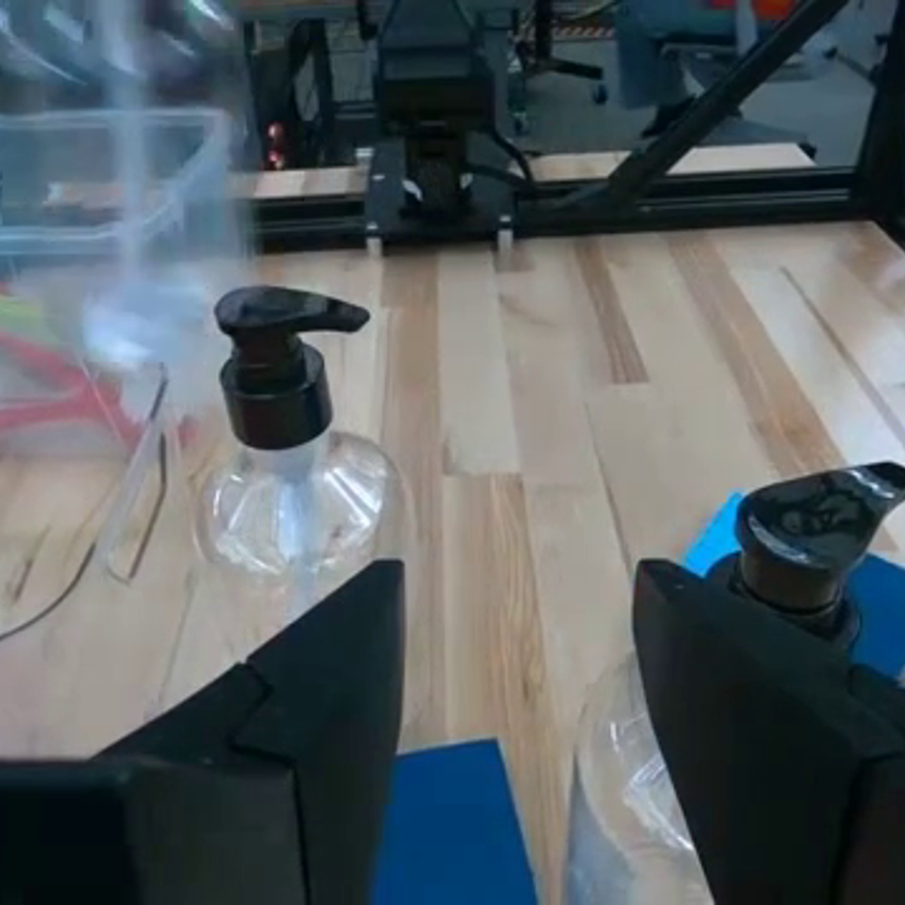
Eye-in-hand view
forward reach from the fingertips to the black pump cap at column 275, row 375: 13.1 centimetres.
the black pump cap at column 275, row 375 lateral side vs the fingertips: Left.
